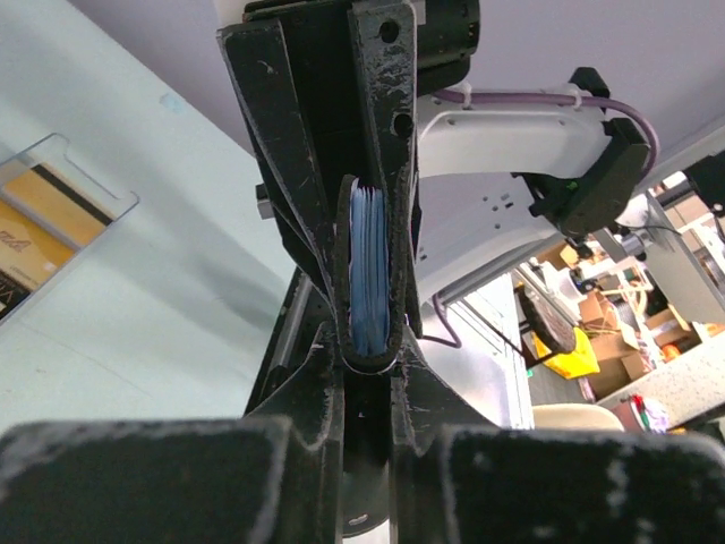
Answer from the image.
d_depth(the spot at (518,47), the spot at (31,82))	124 mm.
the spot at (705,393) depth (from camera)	3481 mm.
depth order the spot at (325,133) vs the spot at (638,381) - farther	The spot at (638,381).
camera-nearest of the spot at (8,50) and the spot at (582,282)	The spot at (8,50).
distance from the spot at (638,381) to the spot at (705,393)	484 mm.
